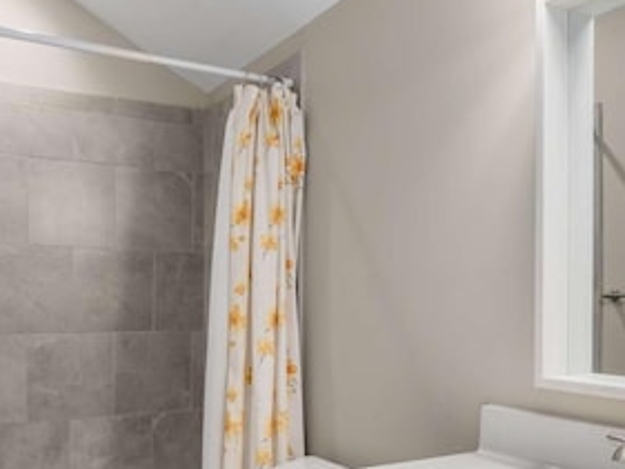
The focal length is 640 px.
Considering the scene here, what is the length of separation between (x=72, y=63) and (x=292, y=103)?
1.08 m

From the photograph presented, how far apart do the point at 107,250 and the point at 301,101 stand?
3.45 ft

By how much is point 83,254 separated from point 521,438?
75.1 inches

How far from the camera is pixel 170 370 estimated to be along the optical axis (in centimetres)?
275

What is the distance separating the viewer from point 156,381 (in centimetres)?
271

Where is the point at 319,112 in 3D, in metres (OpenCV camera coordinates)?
(0.01, -0.39, 2.18)

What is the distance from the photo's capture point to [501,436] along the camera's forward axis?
1.38 meters

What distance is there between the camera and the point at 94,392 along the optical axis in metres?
2.55

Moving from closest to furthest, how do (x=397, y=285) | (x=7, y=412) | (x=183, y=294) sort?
(x=397, y=285)
(x=7, y=412)
(x=183, y=294)

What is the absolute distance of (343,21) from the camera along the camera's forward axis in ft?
6.86

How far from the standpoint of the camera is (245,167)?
2121mm

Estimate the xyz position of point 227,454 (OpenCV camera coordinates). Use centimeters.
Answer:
(-27, 70, 194)

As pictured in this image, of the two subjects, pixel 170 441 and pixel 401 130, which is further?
pixel 170 441

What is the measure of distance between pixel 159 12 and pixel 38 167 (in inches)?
30.5

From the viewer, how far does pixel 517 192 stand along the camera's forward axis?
1.48 metres

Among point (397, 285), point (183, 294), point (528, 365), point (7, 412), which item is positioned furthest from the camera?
point (183, 294)

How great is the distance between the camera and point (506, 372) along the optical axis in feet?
4.77

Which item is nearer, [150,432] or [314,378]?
[314,378]

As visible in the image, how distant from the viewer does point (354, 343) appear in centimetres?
196

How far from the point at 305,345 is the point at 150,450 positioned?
1012mm

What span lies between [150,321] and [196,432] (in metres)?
0.56

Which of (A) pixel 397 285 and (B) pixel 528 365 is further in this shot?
(A) pixel 397 285

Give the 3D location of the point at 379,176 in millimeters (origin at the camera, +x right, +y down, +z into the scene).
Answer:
(185, -158, 1905)
